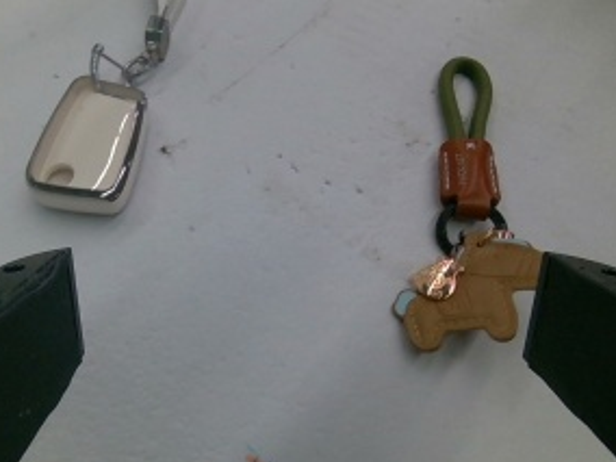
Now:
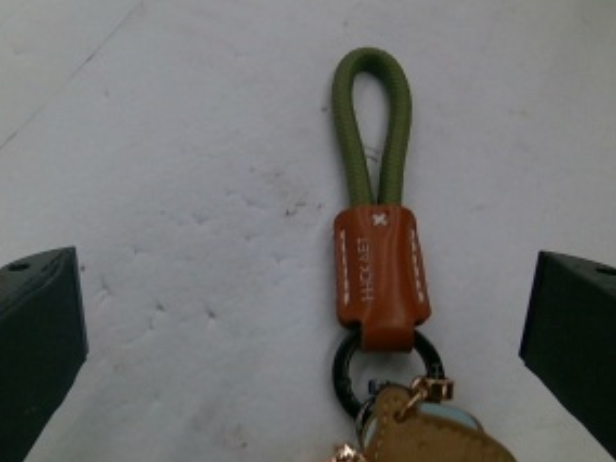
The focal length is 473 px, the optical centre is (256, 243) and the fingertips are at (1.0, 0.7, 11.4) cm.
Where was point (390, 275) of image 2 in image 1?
[477, 176]
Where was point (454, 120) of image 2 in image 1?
[520, 108]
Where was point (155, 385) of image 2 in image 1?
[324, 220]
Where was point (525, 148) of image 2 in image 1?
[569, 129]
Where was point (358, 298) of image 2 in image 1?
[456, 184]
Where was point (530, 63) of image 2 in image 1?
[576, 81]
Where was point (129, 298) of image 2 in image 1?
[308, 174]
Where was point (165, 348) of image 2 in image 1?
[331, 203]
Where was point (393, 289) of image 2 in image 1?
[478, 181]
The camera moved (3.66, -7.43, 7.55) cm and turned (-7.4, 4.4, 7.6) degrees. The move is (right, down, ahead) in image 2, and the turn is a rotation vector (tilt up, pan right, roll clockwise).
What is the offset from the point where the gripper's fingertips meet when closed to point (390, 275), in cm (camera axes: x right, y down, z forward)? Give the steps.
Match in image 1: (477, 176)
Lens distortion: small
Corrected for the turn = (477, 176) rotated by (7.4, -4.4, -7.6) degrees = (426, 89)
Parallax in y = 89 - 275 = -186 px
Pixels from centre = 89 - 243 = -154 px
Depth = (focal length × move down - pixels from centre × move ahead) / parallax = (473 × (-7.43) - (-154) × 7.55) / (-186) = (-3514.39 - (-1162.7)) / (-186) = -2351.69 / (-186) = 12.6 cm
Right of the camera = (x - centre x) × depth / focal length = (390 - 256) × 12.6 / 473 = 3.6 cm
Down from the camera = (y - centre y) × depth / focal length = (275 - 243) × 12.6 / 473 = 0.9 cm
Offset = (right, down, depth) - fingertips = (3.6, 0.9, 12.6) - (1.0, 0.7, 11.4) = (2.6, 0.2, 1.2) cm
Would closing now pinch that exact spot? maybe
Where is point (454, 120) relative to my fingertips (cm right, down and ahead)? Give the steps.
Match in image 1: (520, 108)
Lens distortion: small
Corrected for the turn = (520, 108) rotated by (7.4, -4.4, -7.6) degrees = (462, 13)
Parallax in y = 13 - 120 = -107 px
Pixels from centre = 13 - 243 = -230 px
Depth = (focal length × move down - pixels from centre × move ahead) / parallax = (473 × (-7.43) - (-230) × 7.55) / (-107) = (-3514.39 - (-1736.5)) / (-107) = -1777.89 / (-107) = 16.6 cm
Right of the camera = (x - centre x) × depth / focal length = (454 - 256) × 16.6 / 473 = 6.9 cm
Down from the camera = (y - centre y) × depth / focal length = (120 - 243) × 16.6 / 473 = -4.3 cm
Offset = (right, down, depth) - fingertips = (6.9, -4.3, 16.6) - (1.0, 0.7, 11.4) = (5.9, -5.0, 5.2) cm
Would closing now pinch that exact spot? no
